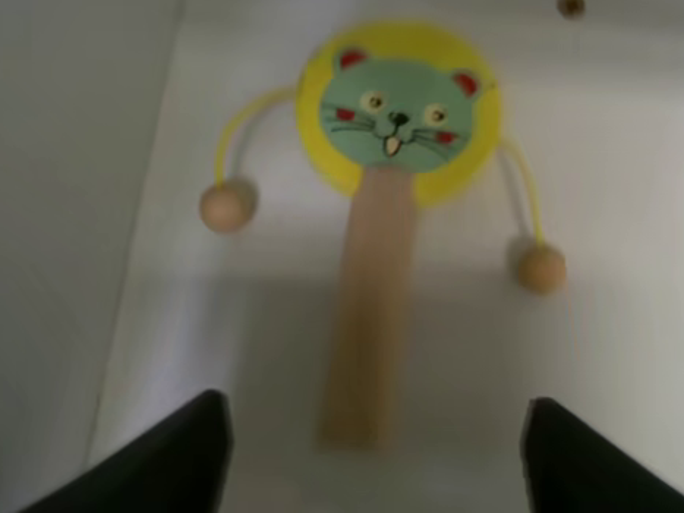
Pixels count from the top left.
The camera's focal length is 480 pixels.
Prompt: To place the rattle drum at the bead, which direction across the image would it travel, left or right?
Options: left | right
Response: left

Prompt: Direction check: does moving the wooden handle to the bead mean going left or right in the image?
Options: left | right
Response: left

Prompt: Should the gripper move up or down in the image if it needs to get closer to the bead?
Options: up | down
Response: up

Prompt: The bead is the goal: which vertical direction on screen gets the wooden handle there?
Options: down | up
Response: up

Prompt: For reaching the wooden handle, does the rattle drum go up or down in the picture?
Options: up | down
Response: down

